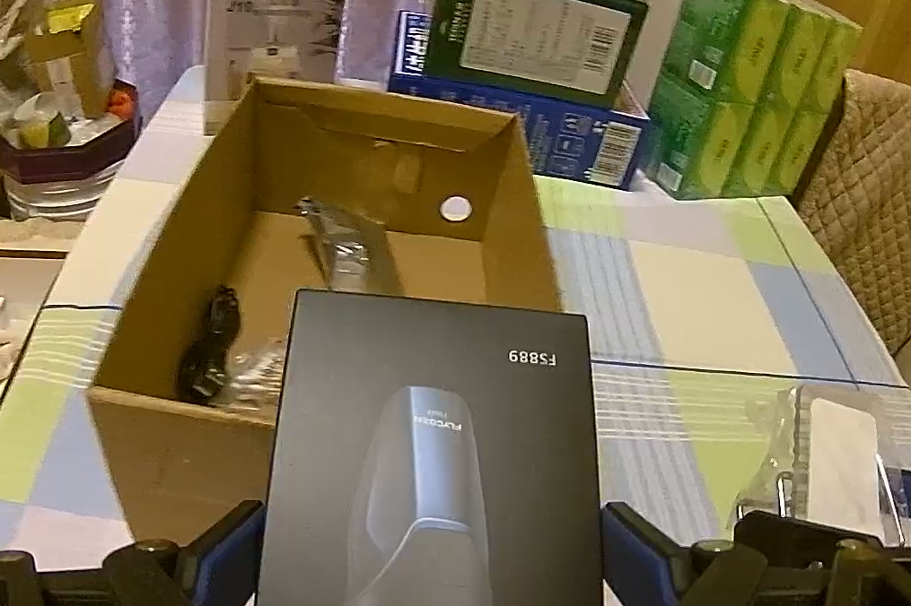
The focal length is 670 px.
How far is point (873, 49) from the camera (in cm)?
75.4
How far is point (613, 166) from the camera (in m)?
0.693
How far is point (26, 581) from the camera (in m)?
0.077
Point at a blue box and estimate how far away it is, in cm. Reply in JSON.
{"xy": [576, 141], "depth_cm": 67.1}
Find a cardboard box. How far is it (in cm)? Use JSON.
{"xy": [531, 15], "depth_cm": 57.4}
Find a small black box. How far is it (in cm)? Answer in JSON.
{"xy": [432, 525], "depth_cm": 13.9}
